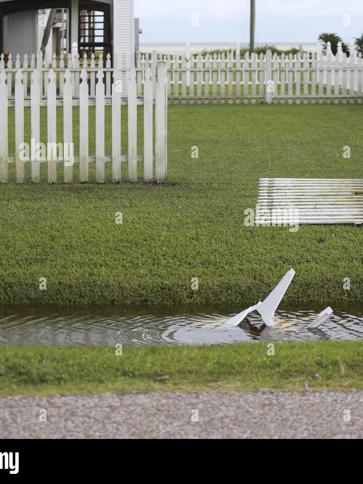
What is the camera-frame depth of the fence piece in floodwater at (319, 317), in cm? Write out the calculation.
Opposite edges: (308, 329), (331, 308)
Real span across the view: about 24.3 cm
Span in pixels = sqrt((331 - 308)^2 + (329 - 308)^2) = 31 px
Focal length: about 920 px
Depth = focal length * real span / span in pixels = 920 * 24.3 / 31 = 721.2 cm
